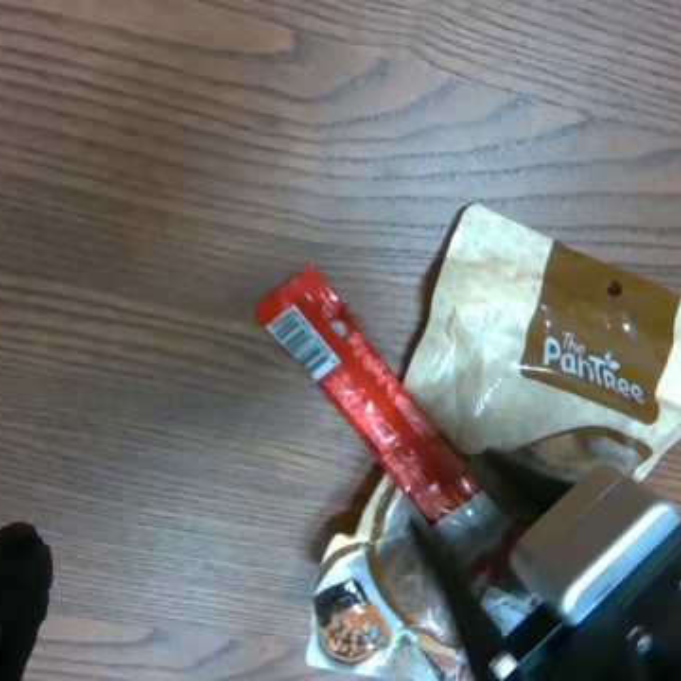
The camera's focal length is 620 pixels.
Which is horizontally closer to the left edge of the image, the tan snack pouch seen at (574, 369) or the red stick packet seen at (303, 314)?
the red stick packet
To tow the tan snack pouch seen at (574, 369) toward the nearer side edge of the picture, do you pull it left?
no
